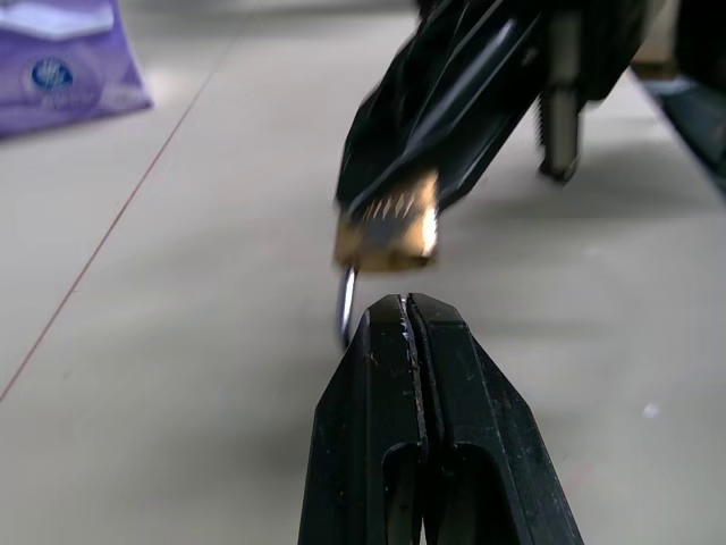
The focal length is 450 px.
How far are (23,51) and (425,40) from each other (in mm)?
323

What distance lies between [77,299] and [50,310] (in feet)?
0.043

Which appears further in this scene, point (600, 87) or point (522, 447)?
point (600, 87)

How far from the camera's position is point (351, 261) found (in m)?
0.097

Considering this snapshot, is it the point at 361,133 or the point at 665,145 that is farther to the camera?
the point at 665,145

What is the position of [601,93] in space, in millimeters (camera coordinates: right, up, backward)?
(62, 47, -115)

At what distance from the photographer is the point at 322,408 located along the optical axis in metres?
0.067

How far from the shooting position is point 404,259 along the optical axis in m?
0.094

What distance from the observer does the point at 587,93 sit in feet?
0.381

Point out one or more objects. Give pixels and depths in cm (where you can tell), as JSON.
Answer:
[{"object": "silvery shackle", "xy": [344, 304]}, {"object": "brass padlock", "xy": [388, 231], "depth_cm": 9.4}]

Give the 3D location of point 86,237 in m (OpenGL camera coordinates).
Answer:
(-0.160, 0.021, -0.257)

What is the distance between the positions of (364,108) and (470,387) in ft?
0.220

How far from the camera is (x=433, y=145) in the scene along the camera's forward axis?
9.2 cm

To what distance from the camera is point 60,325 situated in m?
0.216

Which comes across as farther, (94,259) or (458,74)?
(94,259)

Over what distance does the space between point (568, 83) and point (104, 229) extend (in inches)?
9.97

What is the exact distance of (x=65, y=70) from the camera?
310 millimetres

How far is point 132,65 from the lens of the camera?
1.081ft
